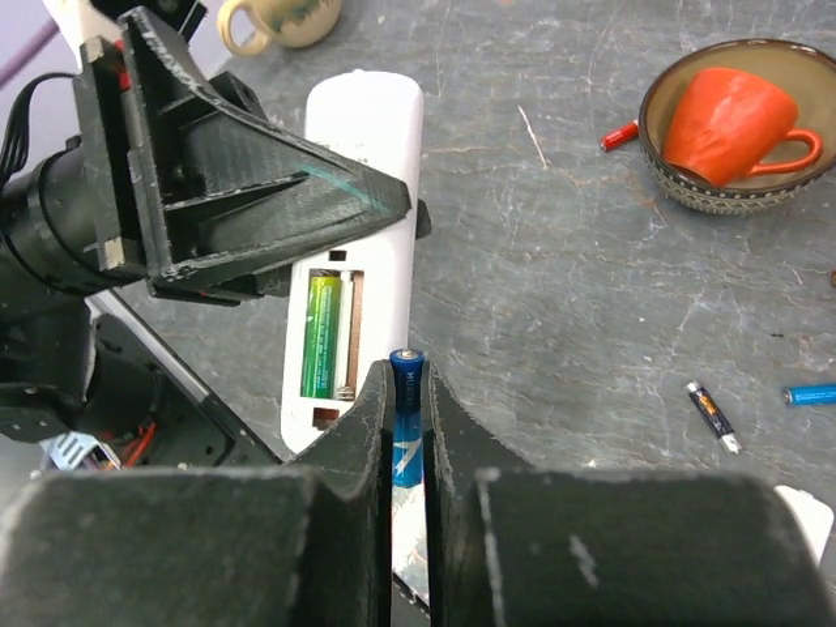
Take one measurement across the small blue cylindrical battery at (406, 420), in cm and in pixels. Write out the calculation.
Real span: about 4.1 cm
Opposite edges: (406, 349), (406, 486)
Span in the image = 486 - 349 = 137 px
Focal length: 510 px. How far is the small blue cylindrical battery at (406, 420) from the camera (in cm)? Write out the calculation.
Depth = focal length * real span / span in the image = 510 * 4.1 / 137 = 15.3 cm
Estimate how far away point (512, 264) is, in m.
0.37
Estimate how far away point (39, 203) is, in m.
0.19
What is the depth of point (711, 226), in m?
0.33
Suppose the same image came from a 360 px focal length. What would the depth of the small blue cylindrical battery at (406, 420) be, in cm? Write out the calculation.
Depth = focal length * real span / span in the image = 360 * 4.1 / 137 = 10.8 cm
